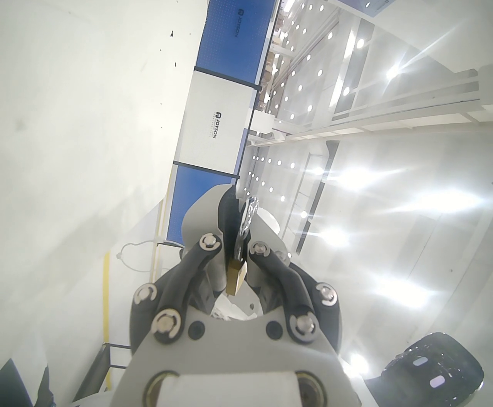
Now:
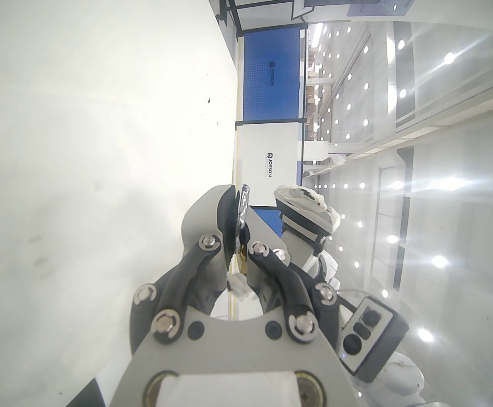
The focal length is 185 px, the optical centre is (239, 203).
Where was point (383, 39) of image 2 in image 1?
[347, 32]
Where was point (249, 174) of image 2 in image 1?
[193, 129]
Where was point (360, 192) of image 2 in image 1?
[289, 170]
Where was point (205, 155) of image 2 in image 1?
[157, 103]
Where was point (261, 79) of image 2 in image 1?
[225, 24]
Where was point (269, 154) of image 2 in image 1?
[218, 113]
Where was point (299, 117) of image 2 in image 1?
[256, 83]
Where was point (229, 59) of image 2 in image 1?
out of view
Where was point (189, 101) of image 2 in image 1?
[151, 30]
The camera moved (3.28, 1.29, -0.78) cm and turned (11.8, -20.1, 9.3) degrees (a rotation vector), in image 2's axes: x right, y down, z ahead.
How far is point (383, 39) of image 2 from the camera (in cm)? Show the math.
Same point in image 1: (347, 32)
Lens distortion: too large to triangulate
Depth by eye: about 376.7 cm
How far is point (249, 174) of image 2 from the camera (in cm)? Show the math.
Same point in image 1: (193, 129)
Lens distortion: small
Corrected for the turn = (193, 129) rotated by (-11.8, 20.1, -9.3) degrees = (252, 175)
Shift in x = 252 - 249 = 3 px, too small to triangulate
Depth by eye: about 317.5 cm
